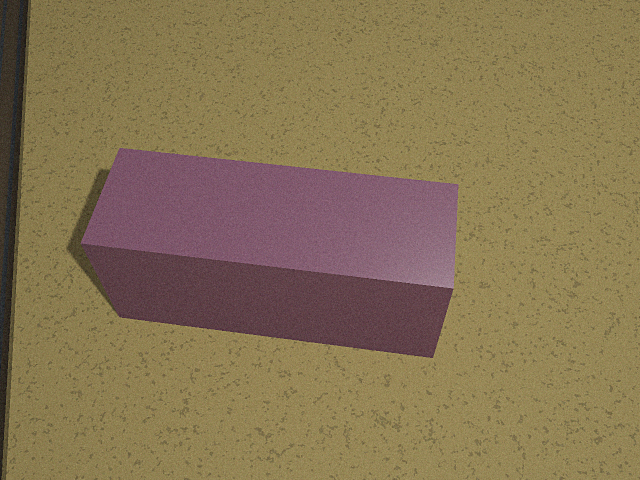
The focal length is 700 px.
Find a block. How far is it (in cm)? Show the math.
Position in the image: (276, 250)
Edge pixels: (85, 232), (453, 271)
Size in pixels = √((453 - 85)² + (271 - 232)²) = 370 px
Real size ≈ 9.7 cm
Distance from the camera = focal length × real size / size in pixels = 700 × 9.7 / 370 = 18.4 cm
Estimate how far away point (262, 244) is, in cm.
18.2
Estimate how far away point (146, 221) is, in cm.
18.6
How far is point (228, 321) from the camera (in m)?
0.208
